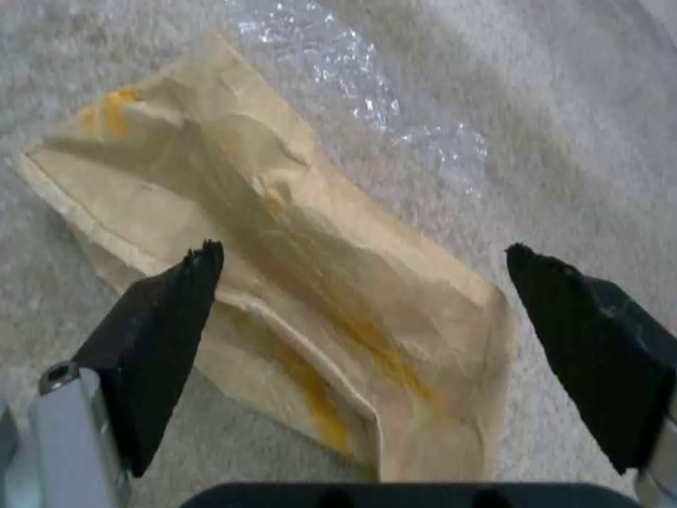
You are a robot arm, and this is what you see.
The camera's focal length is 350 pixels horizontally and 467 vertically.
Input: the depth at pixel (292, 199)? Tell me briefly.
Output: About 0.133 m from the camera.
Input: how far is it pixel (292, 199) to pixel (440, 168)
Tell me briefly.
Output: About 0.142 m apart.
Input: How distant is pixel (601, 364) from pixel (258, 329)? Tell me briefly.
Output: Around 0.123 m, point to point.
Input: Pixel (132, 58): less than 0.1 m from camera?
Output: Nope.
